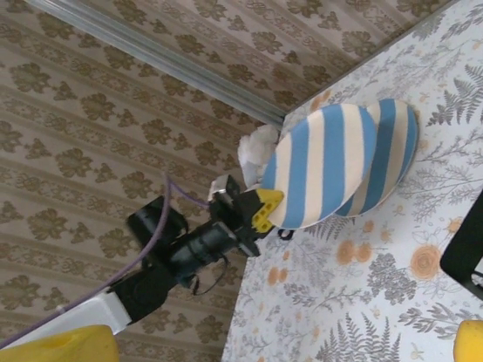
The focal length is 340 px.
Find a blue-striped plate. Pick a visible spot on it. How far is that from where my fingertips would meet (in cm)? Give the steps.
Where the fingertips would meet: pixel (285, 338), depth ≈ 9.3 cm
Blue-striped plate: pixel (318, 165), depth ≈ 51.5 cm
Ahead = object depth - fingertip depth = 51.5 - 9.3 = 42.2 cm
Right of the fingertips ≈ 5.5 cm
Down from the fingertips ≈ -10.2 cm
Distance = √(ahead² + right² + down²) = √(42.2² + 5.5² + (-10.2)²) = 43.8 cm
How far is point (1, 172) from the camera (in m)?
0.671
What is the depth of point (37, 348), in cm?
7.6
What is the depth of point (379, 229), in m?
0.481
